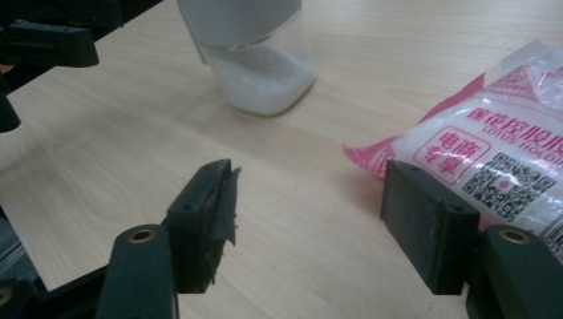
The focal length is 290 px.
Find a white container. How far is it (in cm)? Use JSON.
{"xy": [252, 45], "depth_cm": 20.0}
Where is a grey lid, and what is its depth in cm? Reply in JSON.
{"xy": [229, 23], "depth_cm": 18.6}
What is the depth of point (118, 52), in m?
0.446
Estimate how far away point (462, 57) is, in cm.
23.4
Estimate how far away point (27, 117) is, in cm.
37.6
